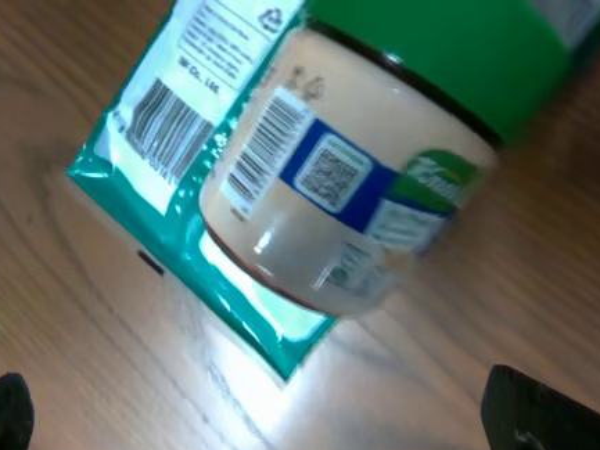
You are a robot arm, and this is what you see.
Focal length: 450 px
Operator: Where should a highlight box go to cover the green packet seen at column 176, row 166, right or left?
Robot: left
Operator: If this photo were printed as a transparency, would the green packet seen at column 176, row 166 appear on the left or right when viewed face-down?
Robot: right
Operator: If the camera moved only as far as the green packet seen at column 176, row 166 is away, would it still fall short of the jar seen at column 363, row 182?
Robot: no
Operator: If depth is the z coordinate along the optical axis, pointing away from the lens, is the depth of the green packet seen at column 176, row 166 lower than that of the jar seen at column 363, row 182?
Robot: no
